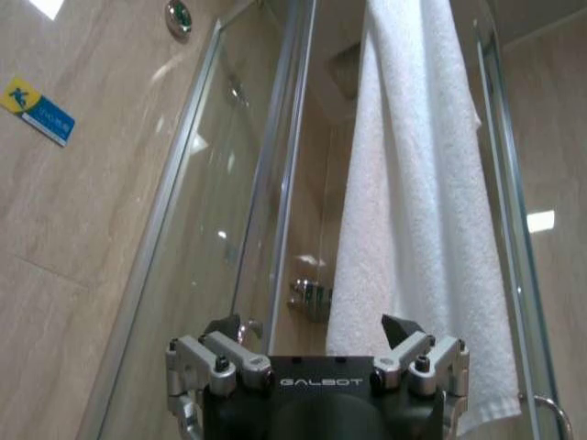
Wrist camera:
Looking through the camera, the spot at (130,49) is about 0.866 m away.
The spot at (188,249) is at a depth of 0.890 m.
The depth of the spot at (91,349) is 0.696 m.
Measured from the camera, the farther of the spot at (127,189) and the spot at (402,165) is the spot at (127,189).
From where the picture was taken, the spot at (176,196) is about 0.890 m away.
